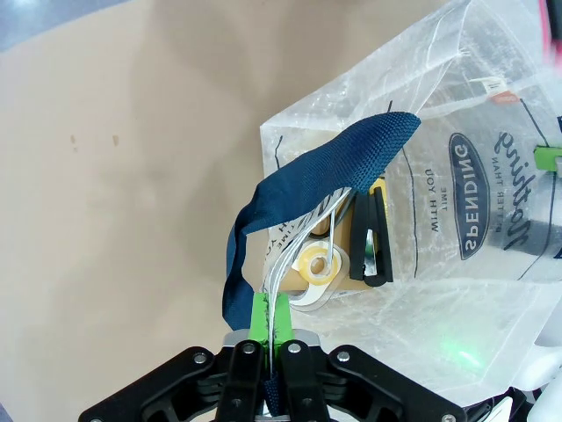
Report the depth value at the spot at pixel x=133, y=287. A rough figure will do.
0.35m
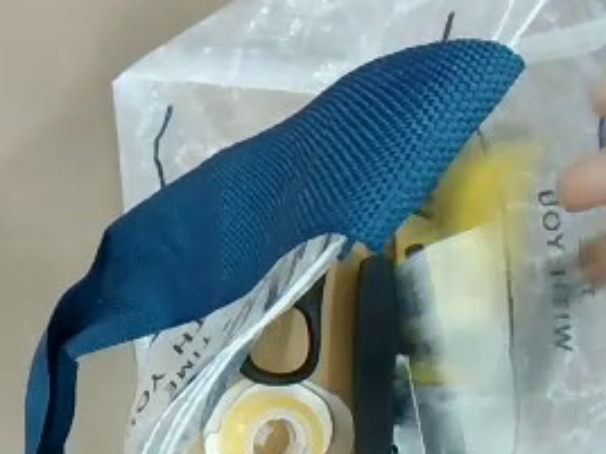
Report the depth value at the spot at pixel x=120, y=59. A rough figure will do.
0.39m
